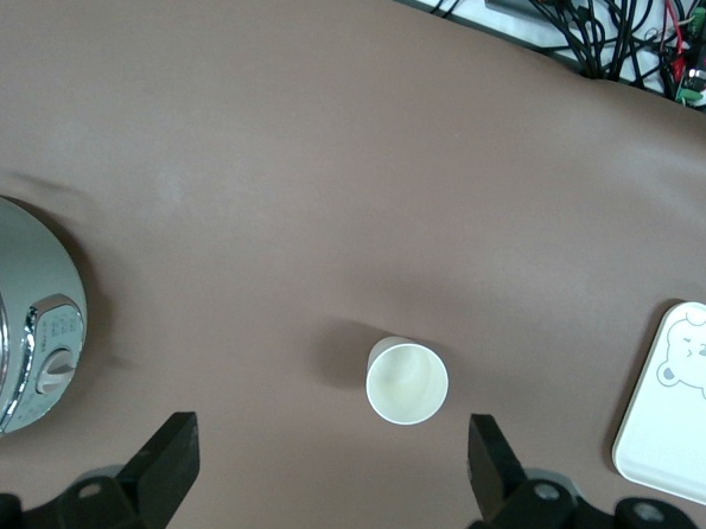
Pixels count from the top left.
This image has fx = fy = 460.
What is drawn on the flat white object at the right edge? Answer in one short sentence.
It has a simple outline drawing of a cartoon bear.
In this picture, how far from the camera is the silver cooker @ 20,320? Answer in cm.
around 36.9 cm
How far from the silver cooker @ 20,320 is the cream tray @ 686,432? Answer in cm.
around 70.1 cm
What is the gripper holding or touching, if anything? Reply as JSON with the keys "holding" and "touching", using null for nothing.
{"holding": null, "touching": null}
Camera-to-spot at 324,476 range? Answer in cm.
around 51.4 cm
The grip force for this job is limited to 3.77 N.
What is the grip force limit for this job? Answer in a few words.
3.77 N
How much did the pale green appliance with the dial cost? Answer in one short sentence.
I can't tell its price from the photo.
